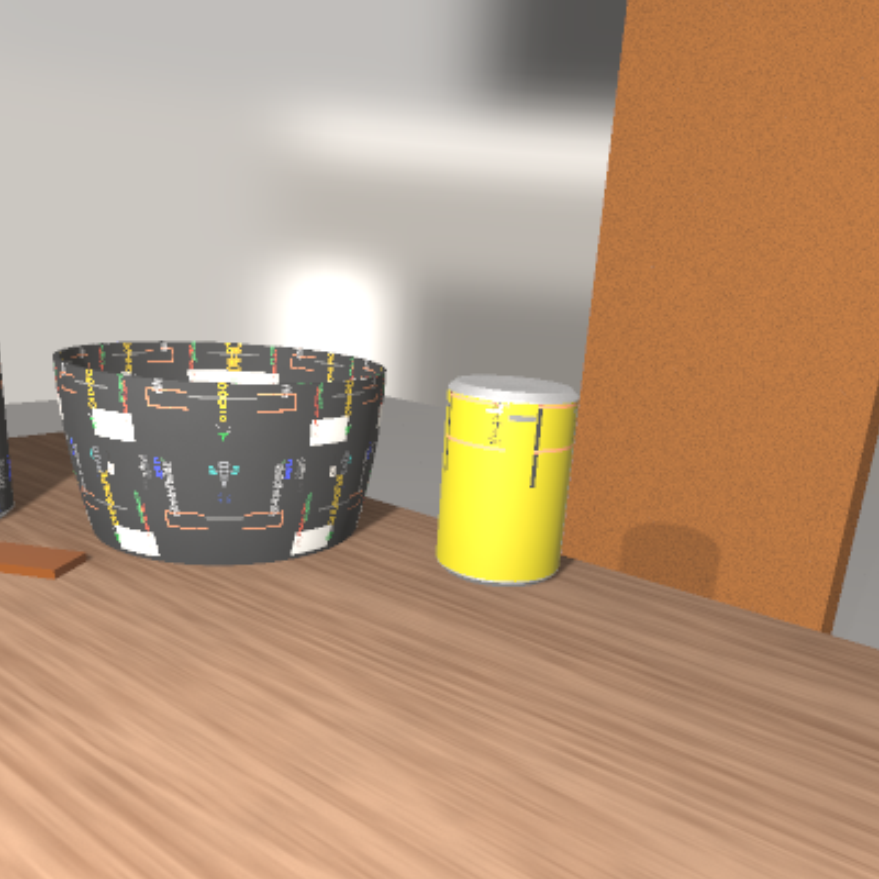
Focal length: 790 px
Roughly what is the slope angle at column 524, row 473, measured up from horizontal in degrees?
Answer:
90 degrees
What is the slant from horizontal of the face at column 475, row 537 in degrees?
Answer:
90 degrees
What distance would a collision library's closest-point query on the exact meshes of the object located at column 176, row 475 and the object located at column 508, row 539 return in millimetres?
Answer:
47 millimetres
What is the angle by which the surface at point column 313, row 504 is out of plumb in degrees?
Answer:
10 degrees
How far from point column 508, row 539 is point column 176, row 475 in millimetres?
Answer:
179 millimetres
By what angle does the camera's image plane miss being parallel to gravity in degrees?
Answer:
12 degrees
